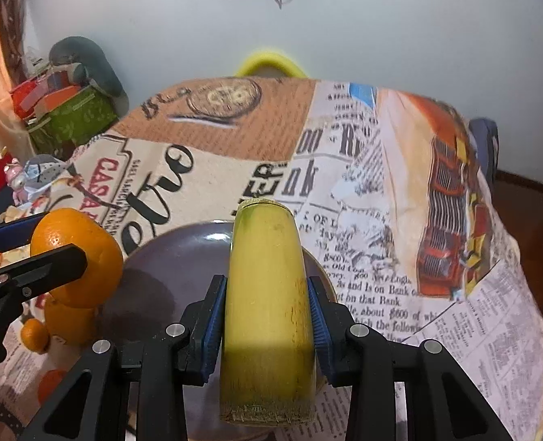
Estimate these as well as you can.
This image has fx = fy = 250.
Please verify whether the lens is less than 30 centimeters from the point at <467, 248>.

yes

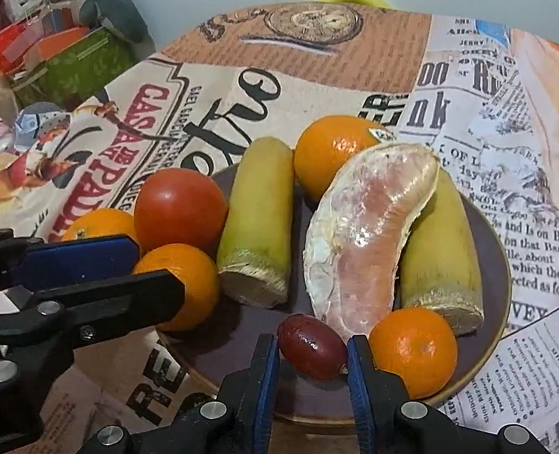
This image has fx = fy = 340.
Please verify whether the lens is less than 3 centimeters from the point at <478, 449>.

no

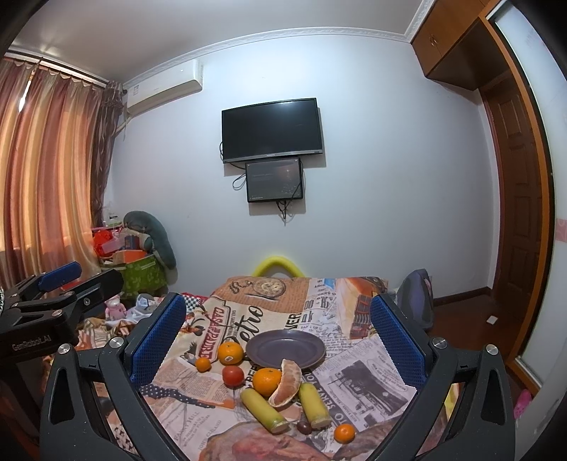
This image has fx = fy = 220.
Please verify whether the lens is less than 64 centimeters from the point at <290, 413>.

yes

